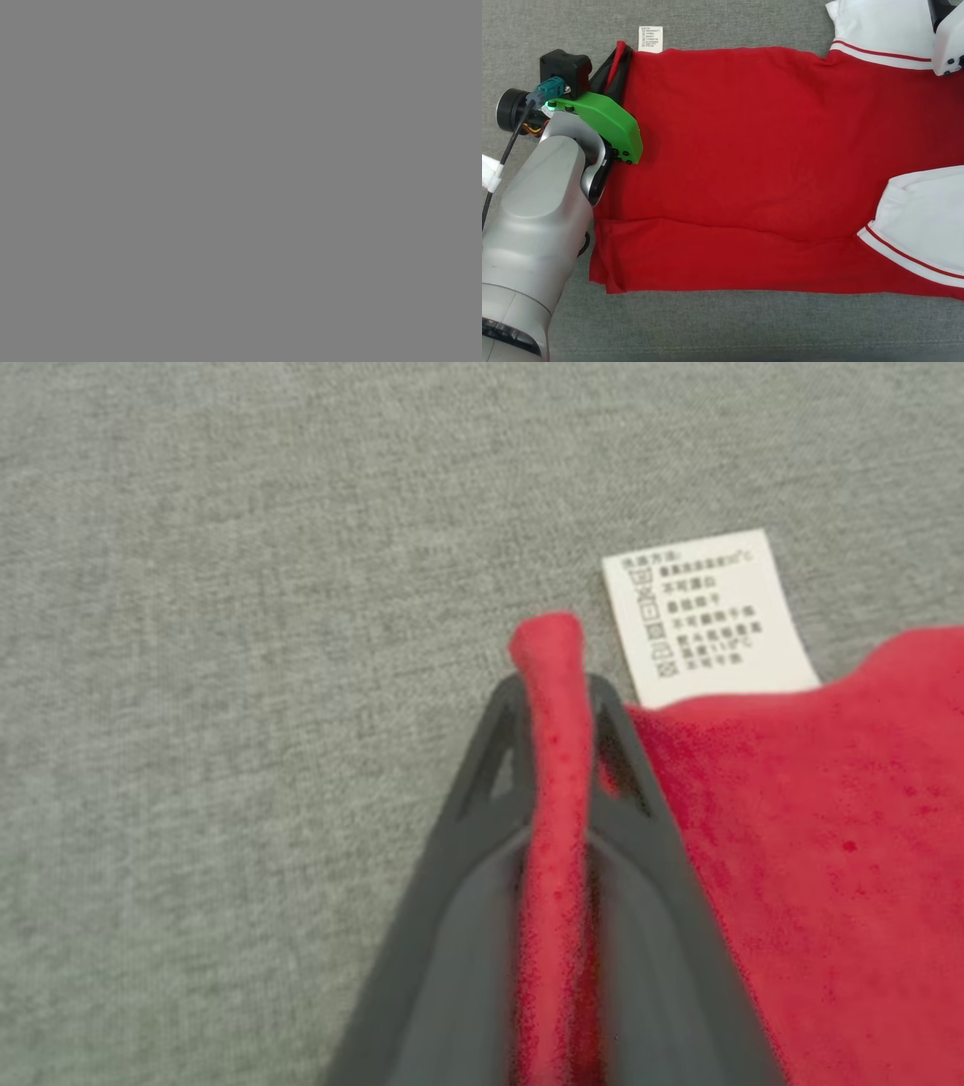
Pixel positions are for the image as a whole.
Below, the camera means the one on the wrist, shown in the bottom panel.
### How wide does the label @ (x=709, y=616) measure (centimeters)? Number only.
2.6

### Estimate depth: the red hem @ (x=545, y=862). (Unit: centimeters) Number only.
7.5

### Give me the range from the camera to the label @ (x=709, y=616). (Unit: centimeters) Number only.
11.4

